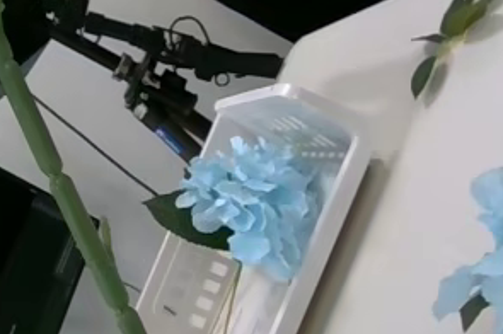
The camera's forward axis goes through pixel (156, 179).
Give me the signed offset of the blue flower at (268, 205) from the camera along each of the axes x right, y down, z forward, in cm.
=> (10.9, 2.5, 65.6)
